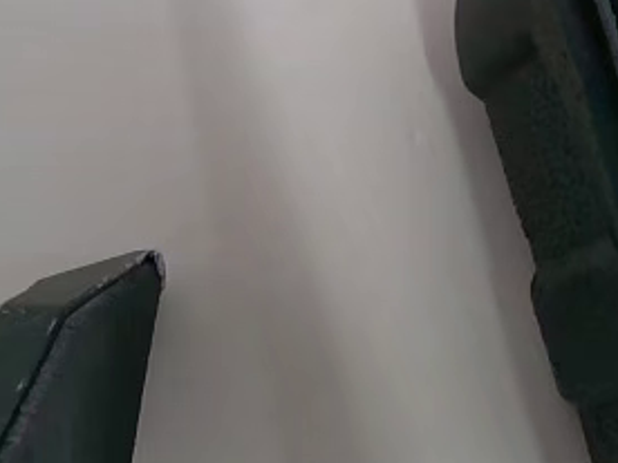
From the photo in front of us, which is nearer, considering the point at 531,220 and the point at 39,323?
the point at 39,323

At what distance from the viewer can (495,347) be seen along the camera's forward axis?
120 mm

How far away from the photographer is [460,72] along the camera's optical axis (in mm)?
129

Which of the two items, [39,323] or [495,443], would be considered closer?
[39,323]

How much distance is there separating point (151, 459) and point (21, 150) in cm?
3.9

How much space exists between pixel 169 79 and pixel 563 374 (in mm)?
63

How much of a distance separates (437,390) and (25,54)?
0.07m

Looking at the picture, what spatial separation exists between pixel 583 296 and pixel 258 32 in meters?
0.06

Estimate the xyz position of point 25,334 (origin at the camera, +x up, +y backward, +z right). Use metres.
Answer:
(-0.009, -0.075, -0.023)

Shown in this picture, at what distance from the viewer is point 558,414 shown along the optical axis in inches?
4.77

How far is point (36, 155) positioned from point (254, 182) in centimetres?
2.6

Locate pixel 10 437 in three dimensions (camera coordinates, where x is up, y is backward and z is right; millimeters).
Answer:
(-15, -66, -22)

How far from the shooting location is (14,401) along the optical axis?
0.07m

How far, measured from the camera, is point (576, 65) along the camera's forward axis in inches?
3.98

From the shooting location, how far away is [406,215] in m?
0.12

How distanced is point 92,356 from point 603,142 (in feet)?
0.20

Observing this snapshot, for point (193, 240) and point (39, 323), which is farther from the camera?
point (193, 240)

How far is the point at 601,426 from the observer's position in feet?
0.35

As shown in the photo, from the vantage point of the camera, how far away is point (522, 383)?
0.12 metres

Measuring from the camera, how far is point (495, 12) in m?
0.11

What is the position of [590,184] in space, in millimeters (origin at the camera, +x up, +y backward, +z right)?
(6, -103, 33)
